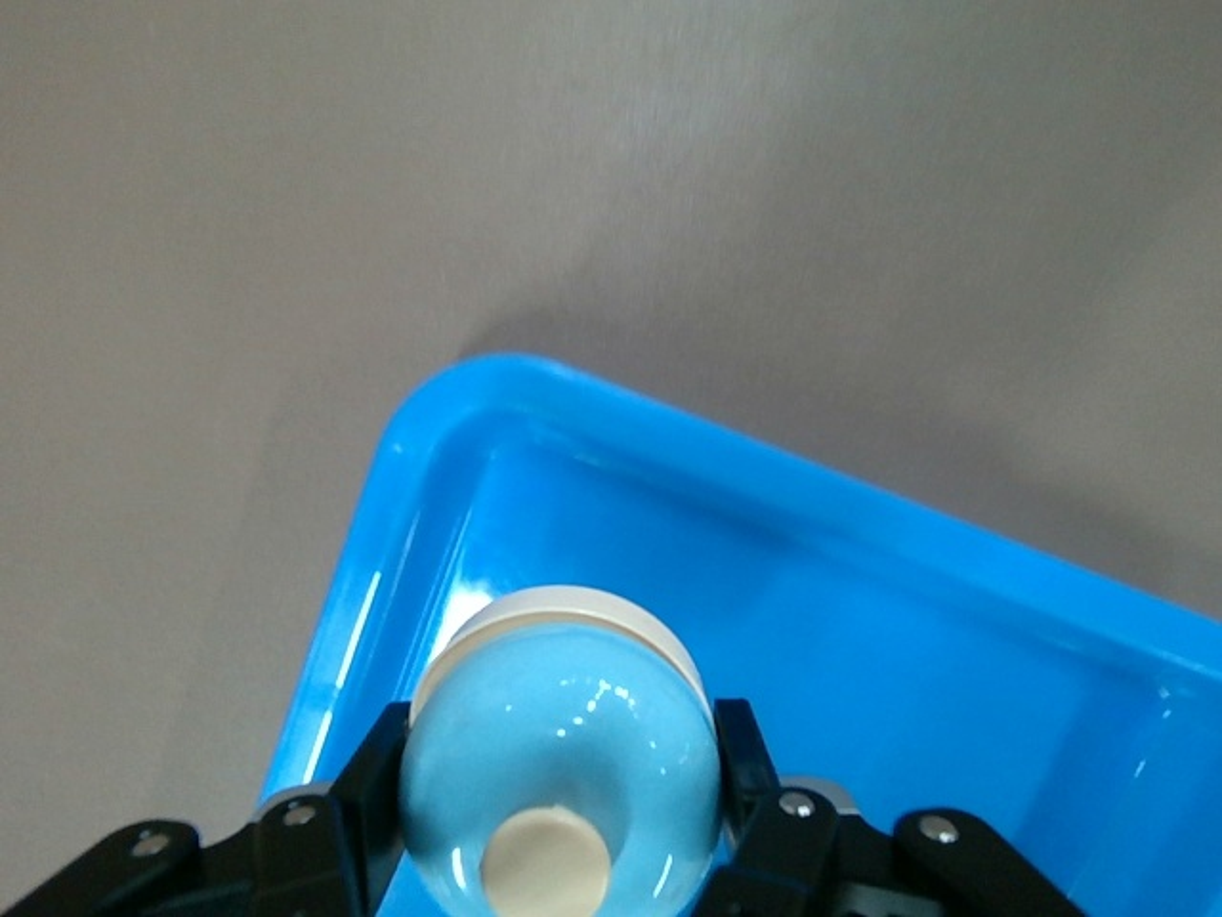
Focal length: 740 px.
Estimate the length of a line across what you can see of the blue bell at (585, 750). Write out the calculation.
True size ≈ 5.2 cm
Edges: (405, 750), (716, 750)
Size in the image = 716 - 405 = 311 px
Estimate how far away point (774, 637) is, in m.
0.220
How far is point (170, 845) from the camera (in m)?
0.103
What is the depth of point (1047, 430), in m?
0.212
